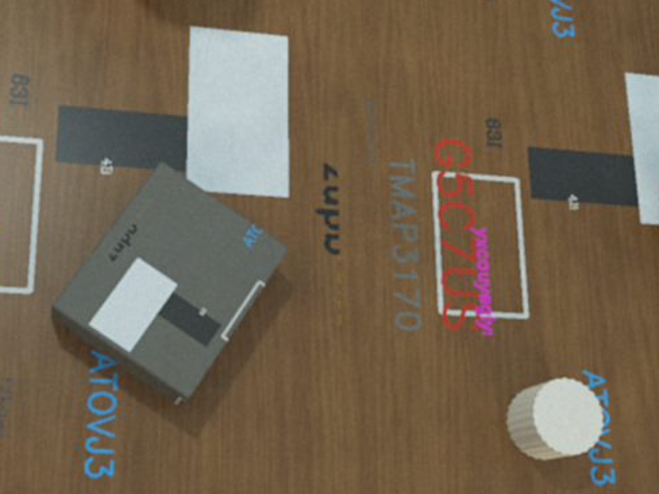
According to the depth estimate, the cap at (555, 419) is 45.0 centimeters from the camera.
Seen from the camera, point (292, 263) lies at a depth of 46.7 centimeters.
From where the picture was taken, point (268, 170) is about 47.7 centimeters away.
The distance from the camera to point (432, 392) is 46.7 centimeters.
